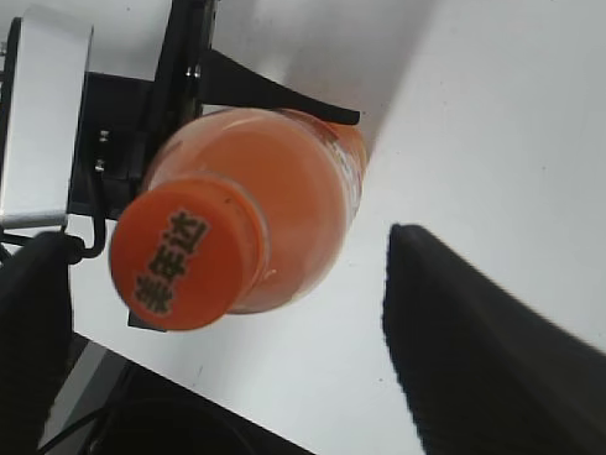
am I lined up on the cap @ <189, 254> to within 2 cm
Yes.

